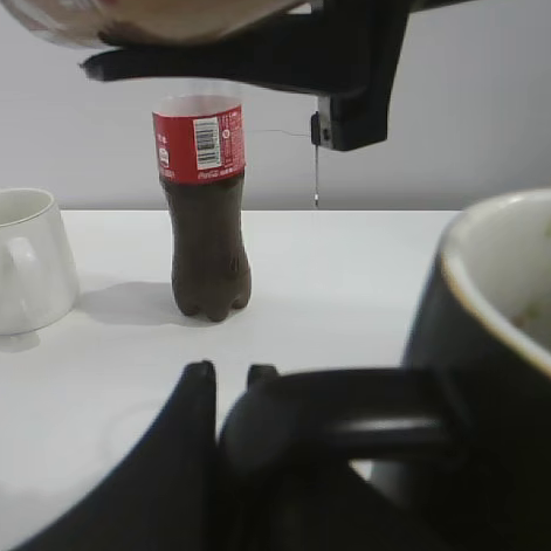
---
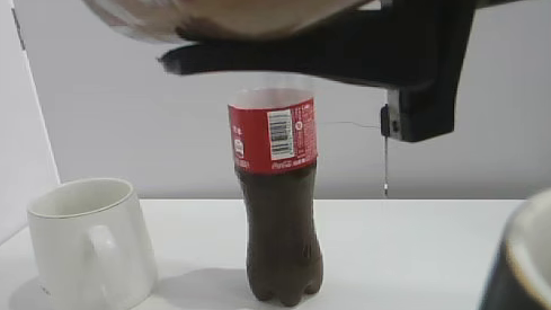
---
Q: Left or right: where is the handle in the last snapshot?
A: Left.
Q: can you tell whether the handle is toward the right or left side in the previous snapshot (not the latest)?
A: Left.
